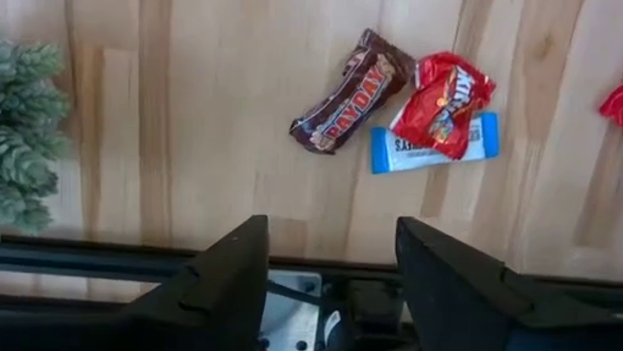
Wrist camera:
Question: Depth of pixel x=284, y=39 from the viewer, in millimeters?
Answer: Pixel x=284, y=39 lies at roughly 273 millimeters from the camera.

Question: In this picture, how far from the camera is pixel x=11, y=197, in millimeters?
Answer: The camera's distance to pixel x=11, y=197 comes out to 192 millimeters.

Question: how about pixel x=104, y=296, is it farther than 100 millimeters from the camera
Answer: Yes

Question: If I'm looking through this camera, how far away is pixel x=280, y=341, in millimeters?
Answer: The depth of pixel x=280, y=341 is 319 millimeters.

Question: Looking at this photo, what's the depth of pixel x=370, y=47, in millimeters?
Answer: Pixel x=370, y=47 sits 263 millimeters from the camera.

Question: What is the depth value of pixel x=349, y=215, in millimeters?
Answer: Pixel x=349, y=215 has a depth from the camera of 316 millimeters.

